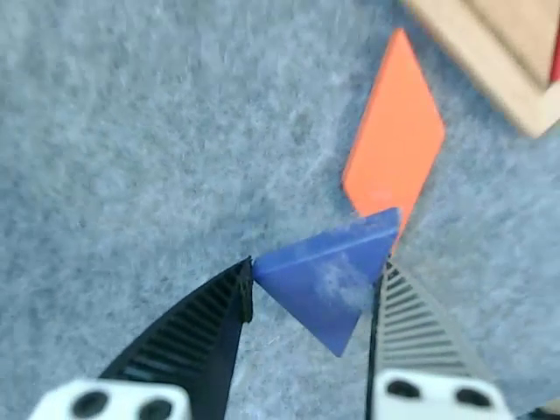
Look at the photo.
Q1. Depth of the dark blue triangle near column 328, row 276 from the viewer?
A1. 12.1 centimetres.

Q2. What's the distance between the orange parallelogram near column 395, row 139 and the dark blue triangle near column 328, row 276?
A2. 4.8 centimetres.

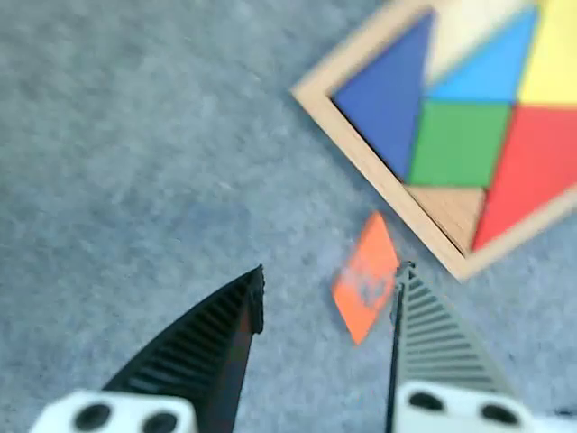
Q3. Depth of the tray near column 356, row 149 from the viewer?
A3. 16.6 centimetres.

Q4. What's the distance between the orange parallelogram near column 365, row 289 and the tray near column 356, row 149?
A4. 7.5 centimetres.

